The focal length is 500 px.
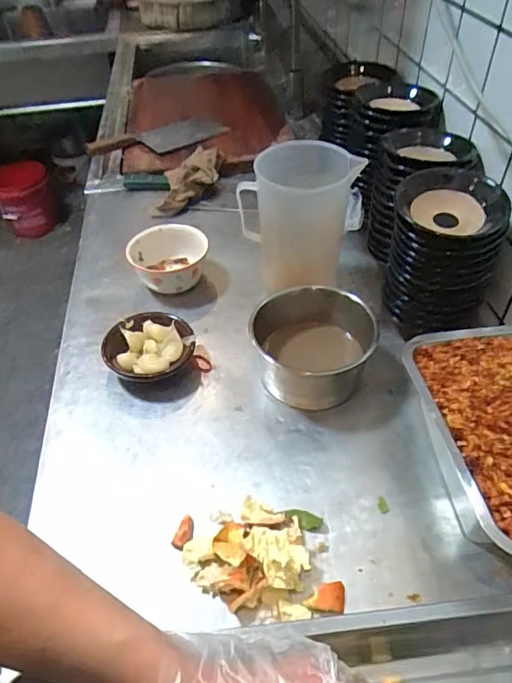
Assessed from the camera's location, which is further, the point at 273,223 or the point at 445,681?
the point at 273,223

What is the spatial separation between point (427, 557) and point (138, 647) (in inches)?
12.18

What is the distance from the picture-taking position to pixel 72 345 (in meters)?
0.72

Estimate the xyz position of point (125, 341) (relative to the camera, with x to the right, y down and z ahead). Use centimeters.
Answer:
(-18.1, -0.1, 68.6)

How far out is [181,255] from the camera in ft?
2.71

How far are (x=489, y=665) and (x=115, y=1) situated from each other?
7.926 ft

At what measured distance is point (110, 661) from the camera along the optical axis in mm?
287

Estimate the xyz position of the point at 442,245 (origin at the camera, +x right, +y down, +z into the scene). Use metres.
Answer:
(0.217, -0.111, 0.576)

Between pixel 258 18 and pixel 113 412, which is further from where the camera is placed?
pixel 258 18

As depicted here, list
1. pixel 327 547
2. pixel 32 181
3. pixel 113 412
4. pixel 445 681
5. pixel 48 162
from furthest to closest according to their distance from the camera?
pixel 48 162
pixel 32 181
pixel 113 412
pixel 327 547
pixel 445 681

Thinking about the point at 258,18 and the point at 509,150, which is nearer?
the point at 509,150

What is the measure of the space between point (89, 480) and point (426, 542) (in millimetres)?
374

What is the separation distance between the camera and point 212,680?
0.29 m

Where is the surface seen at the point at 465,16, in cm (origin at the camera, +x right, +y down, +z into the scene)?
(29.5, -45.8, 69.9)

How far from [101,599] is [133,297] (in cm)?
54.2

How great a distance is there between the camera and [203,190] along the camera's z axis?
98.1 centimetres

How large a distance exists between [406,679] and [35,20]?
225.4 cm

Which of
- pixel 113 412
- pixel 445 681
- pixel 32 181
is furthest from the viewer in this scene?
pixel 32 181

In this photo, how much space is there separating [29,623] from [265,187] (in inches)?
21.53

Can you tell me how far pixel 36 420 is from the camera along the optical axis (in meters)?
1.96

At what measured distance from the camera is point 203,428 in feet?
1.99

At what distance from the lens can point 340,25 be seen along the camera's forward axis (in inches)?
66.84

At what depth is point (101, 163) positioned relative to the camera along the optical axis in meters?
1.13
